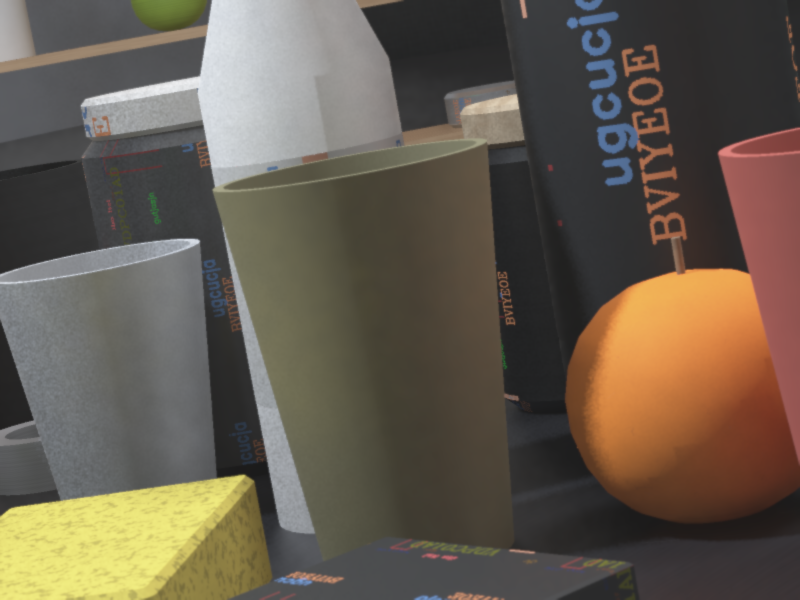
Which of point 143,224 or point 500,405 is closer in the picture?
point 500,405

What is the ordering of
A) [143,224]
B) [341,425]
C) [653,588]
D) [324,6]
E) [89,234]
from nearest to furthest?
[653,588] → [341,425] → [324,6] → [143,224] → [89,234]

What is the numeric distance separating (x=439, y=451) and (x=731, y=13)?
0.546 feet

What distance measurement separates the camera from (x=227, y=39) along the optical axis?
0.671 m

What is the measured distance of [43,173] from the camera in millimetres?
974

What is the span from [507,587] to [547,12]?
0.784ft

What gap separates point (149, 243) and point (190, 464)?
82 millimetres

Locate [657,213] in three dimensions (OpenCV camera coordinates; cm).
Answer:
(7.7, -2.6, 67.1)

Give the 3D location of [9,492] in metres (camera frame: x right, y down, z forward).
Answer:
(-0.145, 0.072, 0.832)

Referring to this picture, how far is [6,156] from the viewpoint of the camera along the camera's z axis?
12.022ft

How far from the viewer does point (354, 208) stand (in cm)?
58.7

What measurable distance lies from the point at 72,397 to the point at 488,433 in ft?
0.518

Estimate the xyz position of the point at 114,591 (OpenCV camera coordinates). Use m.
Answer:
(-0.065, 0.066, 0.505)

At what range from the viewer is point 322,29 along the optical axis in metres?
0.667

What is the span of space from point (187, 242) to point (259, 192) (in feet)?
0.495

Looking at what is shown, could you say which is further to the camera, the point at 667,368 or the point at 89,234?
the point at 89,234

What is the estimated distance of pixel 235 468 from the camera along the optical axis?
781 mm

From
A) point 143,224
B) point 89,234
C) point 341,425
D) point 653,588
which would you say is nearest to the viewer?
point 653,588

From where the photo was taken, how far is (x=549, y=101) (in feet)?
2.244

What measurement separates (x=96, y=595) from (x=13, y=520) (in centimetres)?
10.3

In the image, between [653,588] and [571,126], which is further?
[571,126]

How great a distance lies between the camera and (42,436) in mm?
725

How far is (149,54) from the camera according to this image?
15.164 feet
